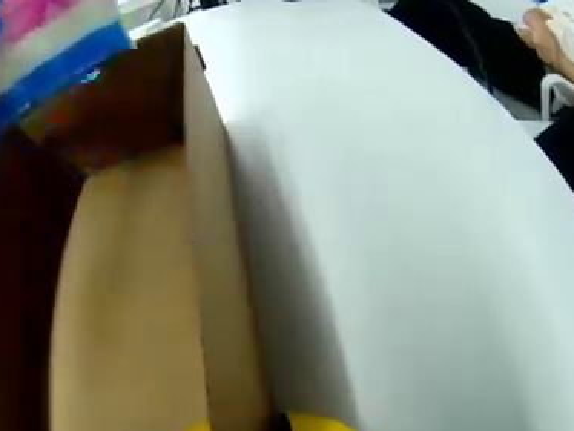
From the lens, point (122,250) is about 16.9 cm away.
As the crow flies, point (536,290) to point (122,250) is 23.2 cm.
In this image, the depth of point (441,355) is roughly 12.3 cm.
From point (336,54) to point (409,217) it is 22.2 cm.
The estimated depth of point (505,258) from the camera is 14.7 cm.
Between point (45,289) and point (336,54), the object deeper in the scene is point (336,54).
